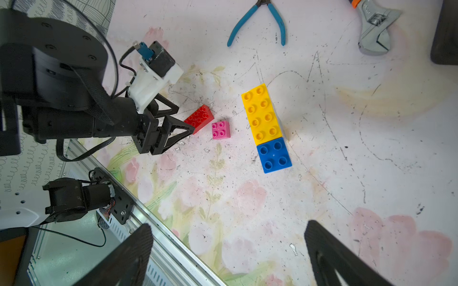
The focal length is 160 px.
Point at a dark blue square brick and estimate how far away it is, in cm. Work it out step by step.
Pixel: (274, 156)
Endpoints: (269, 141), (278, 169)
Size in pixels = √((278 − 269)² + (169 − 141)²) = 29 px
True size ≈ 3.1 cm
Distance from the camera = focal length × true size ÷ size in pixels = 160 × 3.1 ÷ 29 = 17.1 cm
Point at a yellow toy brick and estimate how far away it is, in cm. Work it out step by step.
Pixel: (266, 130)
Endpoints: (252, 89), (269, 141)
Size in pixels = √((269 − 252)² + (141 − 89)²) = 55 px
True size ≈ 6.3 cm
Distance from the camera = focal length × true size ÷ size in pixels = 160 × 6.3 ÷ 55 = 18.3 cm
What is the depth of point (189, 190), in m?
0.367
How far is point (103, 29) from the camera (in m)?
0.562
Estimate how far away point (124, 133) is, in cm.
24.0
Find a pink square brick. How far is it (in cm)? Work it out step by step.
Pixel: (220, 127)
Endpoints: (212, 131), (229, 129)
Size in pixels = √((229 − 212)² + (131 − 129)²) = 17 px
True size ≈ 3.6 cm
Distance from the camera = focal length × true size ÷ size in pixels = 160 × 3.6 ÷ 17 = 33.9 cm
